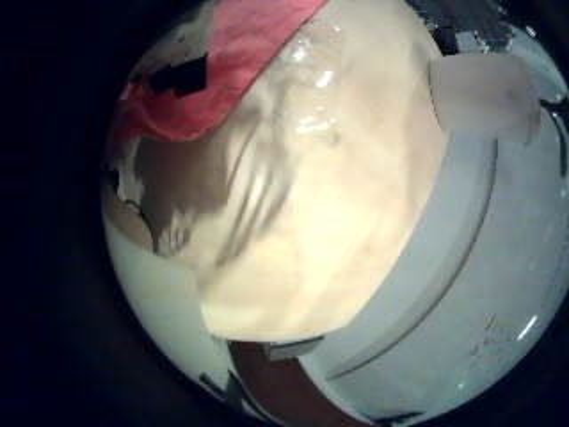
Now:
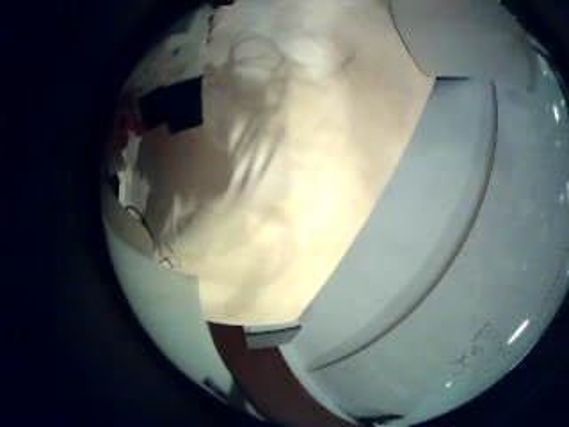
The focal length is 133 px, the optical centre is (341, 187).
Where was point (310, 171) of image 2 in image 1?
[387, 223]
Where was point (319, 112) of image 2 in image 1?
[396, 190]
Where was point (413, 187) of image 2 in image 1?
[426, 205]
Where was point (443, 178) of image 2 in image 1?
[452, 197]
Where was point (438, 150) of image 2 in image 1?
[446, 171]
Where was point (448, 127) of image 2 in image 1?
[455, 149]
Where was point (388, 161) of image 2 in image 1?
[421, 204]
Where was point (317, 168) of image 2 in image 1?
[391, 220]
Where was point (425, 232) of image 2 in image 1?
[438, 243]
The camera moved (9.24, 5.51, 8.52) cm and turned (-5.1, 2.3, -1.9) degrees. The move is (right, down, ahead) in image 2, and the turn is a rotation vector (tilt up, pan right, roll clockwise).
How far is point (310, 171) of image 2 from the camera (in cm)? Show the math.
Same point in image 1: (387, 223)
Lens distortion: small
Without the rotation = (387, 223) rotated by (5.1, -2.3, 1.9) degrees = (379, 212)
Disparity in x = 379 - 310 = 69 px
Pixels from centre = 379 - 341 = 38 px
Depth = (focal length * move right - pixels from centre * move ahead) / disparity = (133 * 9.24 - 38 * 8.52) / 69 = (1228.92 - 323.76) / 69 = 905.16 / 69 = 13.1 cm
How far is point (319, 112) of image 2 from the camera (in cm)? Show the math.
Same point in image 1: (396, 190)
Lens distortion: too large to triangulate
Depth by eye: about 10.5 cm
